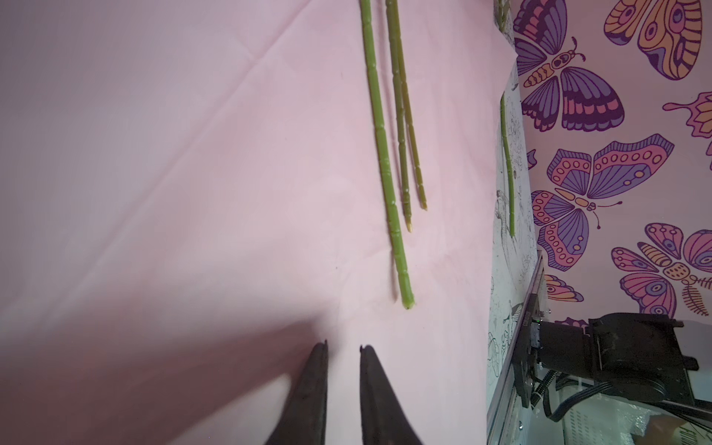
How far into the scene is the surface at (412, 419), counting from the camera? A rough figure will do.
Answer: 13 cm
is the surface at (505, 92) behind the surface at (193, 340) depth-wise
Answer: Yes
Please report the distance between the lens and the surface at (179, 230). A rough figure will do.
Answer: 6 cm
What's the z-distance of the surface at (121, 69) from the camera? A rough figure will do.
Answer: 6 cm
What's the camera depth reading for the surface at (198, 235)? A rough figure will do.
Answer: 7 cm
